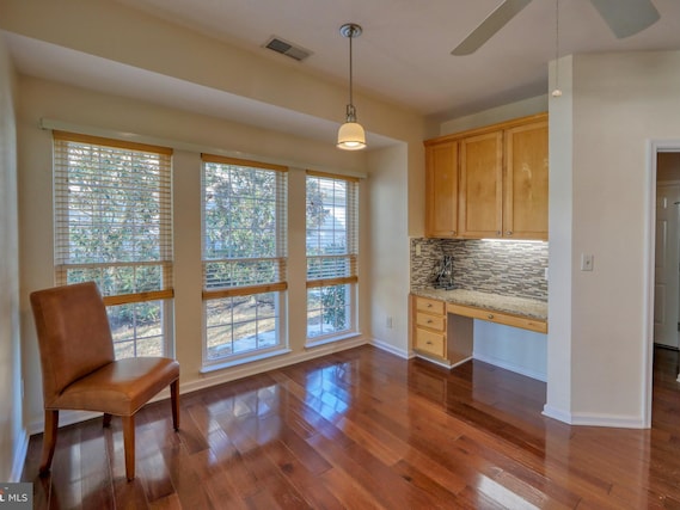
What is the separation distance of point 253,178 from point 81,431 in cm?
247

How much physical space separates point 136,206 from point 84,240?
0.45 m

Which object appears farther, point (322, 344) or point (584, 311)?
point (322, 344)

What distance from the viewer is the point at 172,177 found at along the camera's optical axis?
2.86 meters

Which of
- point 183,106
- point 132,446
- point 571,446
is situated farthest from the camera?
point 183,106

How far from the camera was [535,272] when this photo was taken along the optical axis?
346 cm

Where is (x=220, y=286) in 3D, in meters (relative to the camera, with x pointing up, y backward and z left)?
(-0.30, -3.22, 1.15)

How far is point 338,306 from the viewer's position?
422 cm

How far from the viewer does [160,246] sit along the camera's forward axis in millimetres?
2856

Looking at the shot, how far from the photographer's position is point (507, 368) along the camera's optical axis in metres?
3.64

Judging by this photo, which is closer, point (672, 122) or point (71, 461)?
point (71, 461)

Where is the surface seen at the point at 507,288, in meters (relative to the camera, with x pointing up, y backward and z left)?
(-0.36, -3.69, -1.80)

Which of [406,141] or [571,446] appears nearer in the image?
[571,446]

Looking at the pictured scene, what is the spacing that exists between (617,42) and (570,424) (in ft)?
9.07

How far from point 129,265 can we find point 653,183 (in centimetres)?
397

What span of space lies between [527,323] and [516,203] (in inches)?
42.9

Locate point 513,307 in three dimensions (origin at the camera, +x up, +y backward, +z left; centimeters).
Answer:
(-48, -316, -159)

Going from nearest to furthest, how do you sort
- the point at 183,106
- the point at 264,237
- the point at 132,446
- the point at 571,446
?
the point at 132,446, the point at 571,446, the point at 183,106, the point at 264,237

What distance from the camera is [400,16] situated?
216cm

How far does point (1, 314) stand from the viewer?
5.65ft

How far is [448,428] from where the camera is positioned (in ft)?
8.27

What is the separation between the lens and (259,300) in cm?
350

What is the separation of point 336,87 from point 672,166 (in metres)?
4.05
